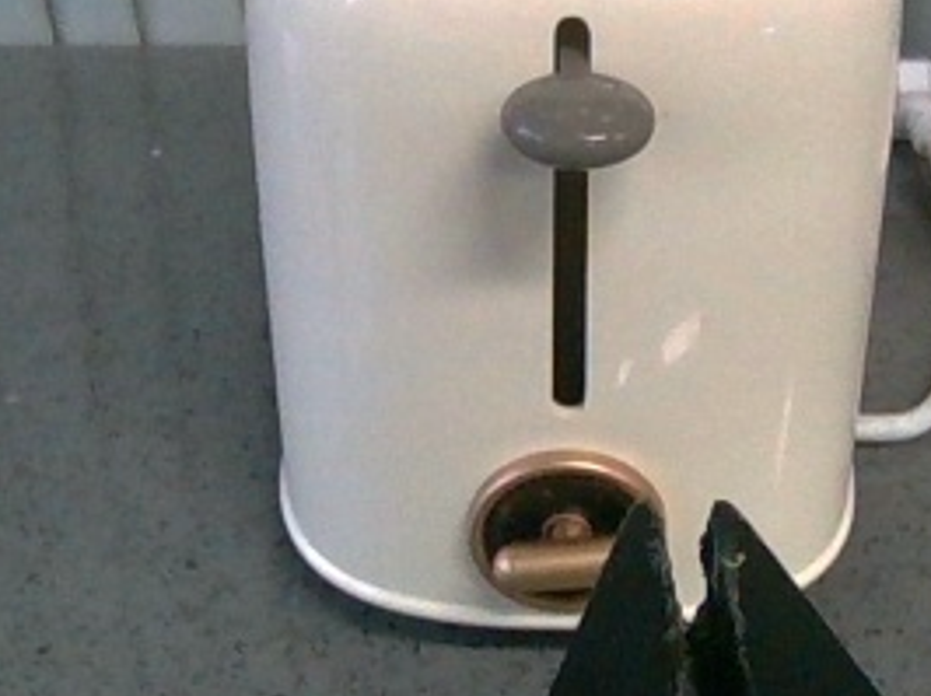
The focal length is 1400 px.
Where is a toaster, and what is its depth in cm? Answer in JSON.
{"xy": [572, 96], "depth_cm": 21.7}
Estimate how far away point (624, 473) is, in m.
0.27
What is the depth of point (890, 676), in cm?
30.1
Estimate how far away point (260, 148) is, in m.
0.27
